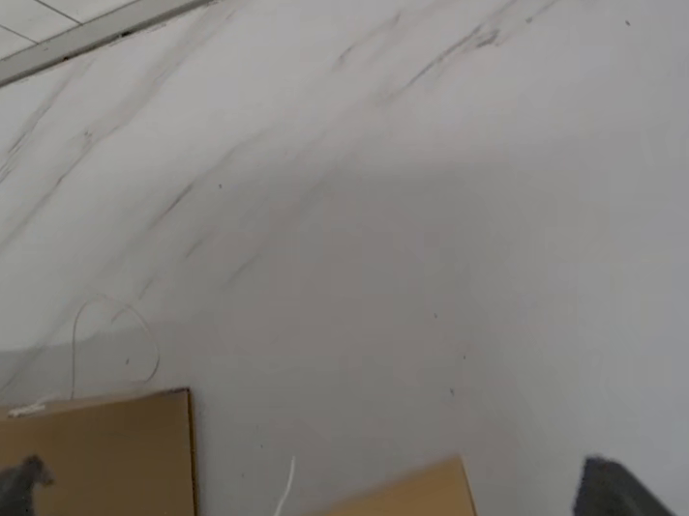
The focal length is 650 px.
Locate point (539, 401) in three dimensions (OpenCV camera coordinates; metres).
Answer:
(0.100, 0.065, 0.362)

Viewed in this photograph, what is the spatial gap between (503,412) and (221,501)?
0.182 m

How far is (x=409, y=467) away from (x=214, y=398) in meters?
0.131

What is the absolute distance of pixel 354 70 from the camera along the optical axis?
413 mm

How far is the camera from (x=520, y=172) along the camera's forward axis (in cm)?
37.1

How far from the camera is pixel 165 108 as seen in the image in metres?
0.468

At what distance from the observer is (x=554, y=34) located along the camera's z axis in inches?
14.49

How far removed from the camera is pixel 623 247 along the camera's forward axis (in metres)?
0.350

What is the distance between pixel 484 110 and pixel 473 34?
46 mm

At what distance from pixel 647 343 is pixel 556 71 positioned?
0.142m

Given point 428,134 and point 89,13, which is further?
point 89,13

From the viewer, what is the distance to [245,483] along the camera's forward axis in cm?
42.4

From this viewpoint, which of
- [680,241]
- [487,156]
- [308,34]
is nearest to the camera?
[680,241]

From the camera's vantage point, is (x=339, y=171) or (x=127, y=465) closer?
(x=339, y=171)

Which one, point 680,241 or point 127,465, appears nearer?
point 680,241

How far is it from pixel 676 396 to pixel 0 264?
18.74 inches

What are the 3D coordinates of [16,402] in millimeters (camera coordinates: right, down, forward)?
(-247, 97, 499)

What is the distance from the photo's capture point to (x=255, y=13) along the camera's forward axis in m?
0.445

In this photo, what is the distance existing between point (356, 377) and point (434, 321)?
0.056m

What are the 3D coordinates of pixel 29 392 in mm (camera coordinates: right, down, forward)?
(-236, 89, 496)

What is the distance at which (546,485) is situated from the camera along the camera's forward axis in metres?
0.360

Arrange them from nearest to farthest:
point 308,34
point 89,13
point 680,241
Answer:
1. point 680,241
2. point 308,34
3. point 89,13

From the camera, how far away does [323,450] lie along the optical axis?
40.6 cm
